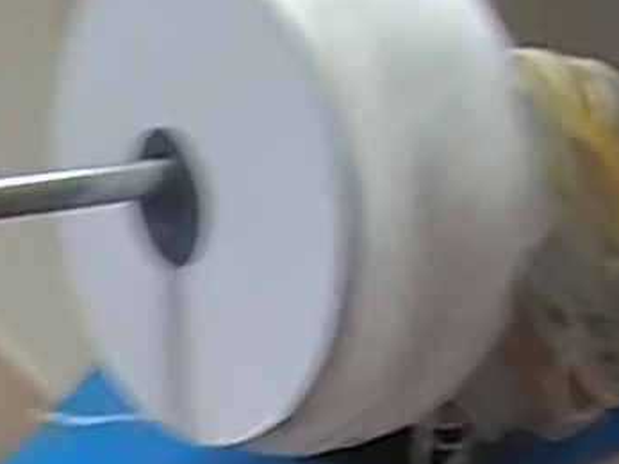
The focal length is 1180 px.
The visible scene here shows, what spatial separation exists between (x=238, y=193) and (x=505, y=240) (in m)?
0.051

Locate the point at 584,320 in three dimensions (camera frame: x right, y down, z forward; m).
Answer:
(0.064, 0.021, 0.285)

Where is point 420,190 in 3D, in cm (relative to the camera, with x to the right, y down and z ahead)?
(1.9, -0.7, 21.0)

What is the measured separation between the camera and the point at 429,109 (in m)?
0.211

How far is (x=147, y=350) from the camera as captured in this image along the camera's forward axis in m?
0.257

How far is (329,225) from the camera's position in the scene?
8.23 inches

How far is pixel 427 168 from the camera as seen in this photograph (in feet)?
0.690

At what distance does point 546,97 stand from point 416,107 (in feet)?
0.258

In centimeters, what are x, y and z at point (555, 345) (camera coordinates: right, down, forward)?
(5.8, 2.7, 28.4)

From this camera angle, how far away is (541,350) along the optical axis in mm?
288

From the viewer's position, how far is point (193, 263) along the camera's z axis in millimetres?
240

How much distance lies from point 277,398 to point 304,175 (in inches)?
1.74

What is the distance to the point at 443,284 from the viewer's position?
21.8cm

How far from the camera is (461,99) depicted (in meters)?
0.214

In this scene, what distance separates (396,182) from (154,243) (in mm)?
66

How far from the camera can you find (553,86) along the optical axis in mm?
282

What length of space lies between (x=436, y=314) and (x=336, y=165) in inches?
1.42
